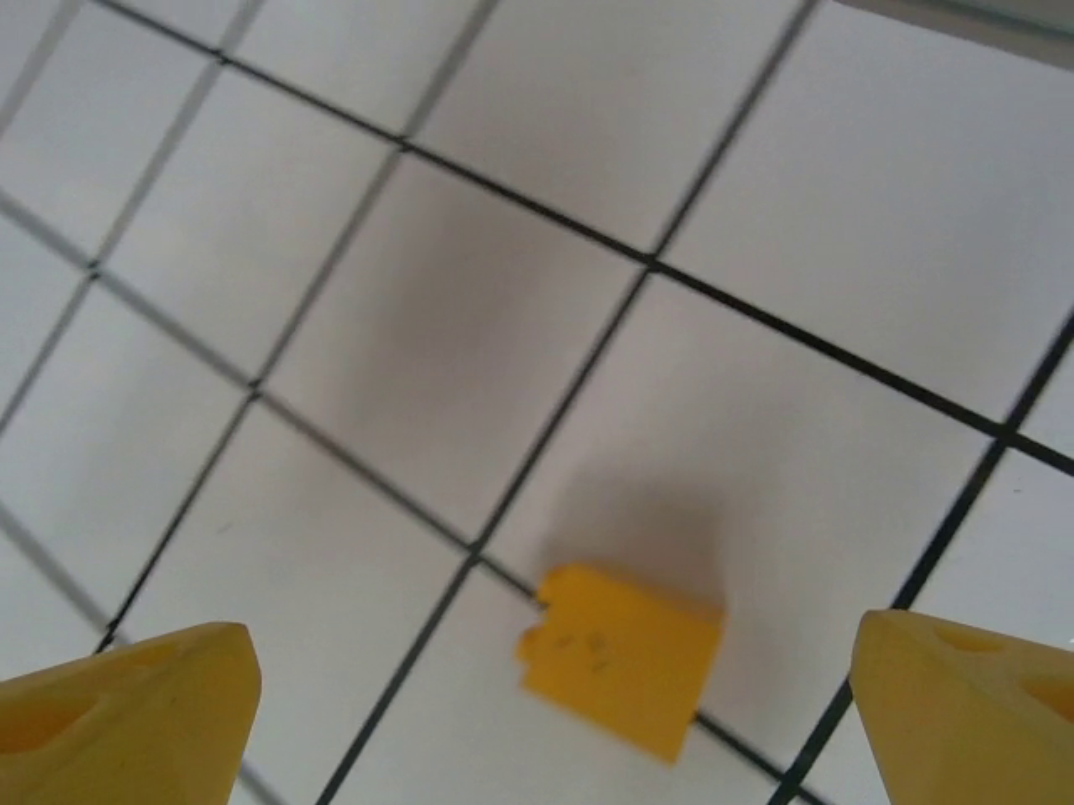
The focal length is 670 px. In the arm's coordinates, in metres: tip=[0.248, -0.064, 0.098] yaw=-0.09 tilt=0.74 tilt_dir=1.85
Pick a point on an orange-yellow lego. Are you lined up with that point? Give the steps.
Orange-yellow lego: at (621, 653)
Going straight down, the gripper lands at: (635, 616)
Gap right in the picture ≈ -0.003 m
Gap up in the picture ≈ -0.008 m
Picture right, in the arm's axes = (cos(yaw), sin(yaw)) = (cos(-0.09), sin(-0.09)) = (0.996, -0.090)
Picture up, in the arm's axes = (-sin(yaw), cos(yaw)) = (0.090, 0.996)
Move = gap right × picture right + gap up × picture up = -0.003 × (0.996, -0.090) + (-0.008) × (0.090, 0.996) = (-0.004, -0.008) m
Target = tip + move = (0.248, -0.064) + (-0.004, -0.008) = (0.244, -0.072) m
Length of the move = √((-0.004)² + (-0.008)²) = 0.009 m
Lined up (within 0.02 m)? 0.009 < 0.02, so yes
